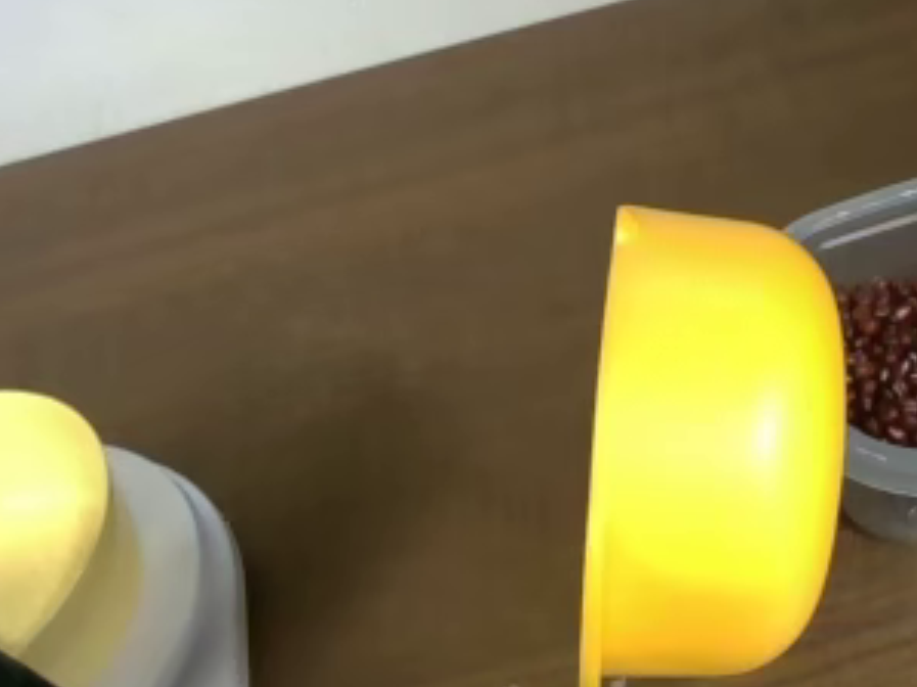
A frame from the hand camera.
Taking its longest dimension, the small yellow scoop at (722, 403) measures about 4.6 cm.
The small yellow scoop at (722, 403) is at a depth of 9.3 cm.
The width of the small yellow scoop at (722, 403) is 2.4 cm.
